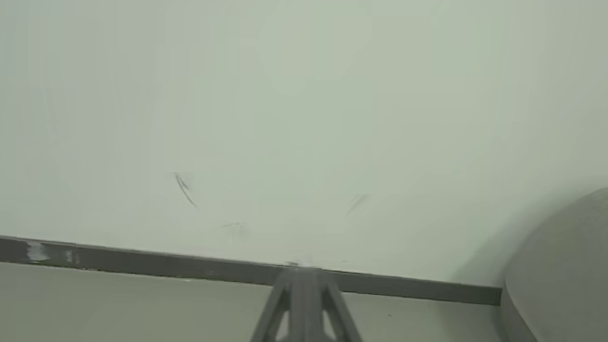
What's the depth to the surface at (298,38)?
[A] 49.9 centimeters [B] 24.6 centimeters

A

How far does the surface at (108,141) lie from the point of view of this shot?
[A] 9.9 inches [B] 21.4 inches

B

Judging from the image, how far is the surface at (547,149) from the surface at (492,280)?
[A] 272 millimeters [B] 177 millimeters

A

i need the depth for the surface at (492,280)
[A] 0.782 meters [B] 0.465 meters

A

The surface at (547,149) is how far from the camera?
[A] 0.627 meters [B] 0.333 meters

A

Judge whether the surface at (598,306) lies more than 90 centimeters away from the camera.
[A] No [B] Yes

A

